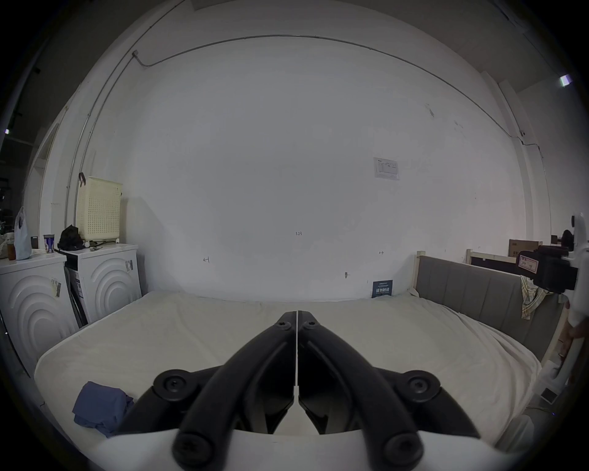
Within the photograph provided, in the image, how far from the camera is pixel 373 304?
102.6 centimetres

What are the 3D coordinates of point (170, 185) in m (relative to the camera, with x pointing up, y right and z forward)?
(0.391, -0.959, 1.092)

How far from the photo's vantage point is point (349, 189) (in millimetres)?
1153

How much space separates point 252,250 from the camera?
113.4cm

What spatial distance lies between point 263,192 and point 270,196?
0.179ft

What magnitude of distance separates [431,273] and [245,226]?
51.67 inches

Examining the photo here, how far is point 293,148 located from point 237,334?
3.843 ft

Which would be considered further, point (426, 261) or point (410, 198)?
point (410, 198)

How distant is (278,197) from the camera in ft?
3.717

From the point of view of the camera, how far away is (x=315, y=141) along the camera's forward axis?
112.9 centimetres

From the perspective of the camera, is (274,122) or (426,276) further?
(274,122)

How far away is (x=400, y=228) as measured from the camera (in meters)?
1.181

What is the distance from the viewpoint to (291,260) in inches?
45.13

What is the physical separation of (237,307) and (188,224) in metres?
0.681

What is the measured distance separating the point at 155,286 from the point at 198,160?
3.498 feet

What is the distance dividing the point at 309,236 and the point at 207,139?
3.468 feet

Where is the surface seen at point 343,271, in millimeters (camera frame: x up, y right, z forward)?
(-244, 338, 1166)

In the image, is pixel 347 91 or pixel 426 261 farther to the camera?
pixel 347 91

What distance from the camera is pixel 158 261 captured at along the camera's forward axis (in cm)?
110.3

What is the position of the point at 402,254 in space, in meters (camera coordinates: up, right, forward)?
(-0.147, 0.831, 1.188)

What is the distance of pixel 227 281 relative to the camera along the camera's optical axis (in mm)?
1129
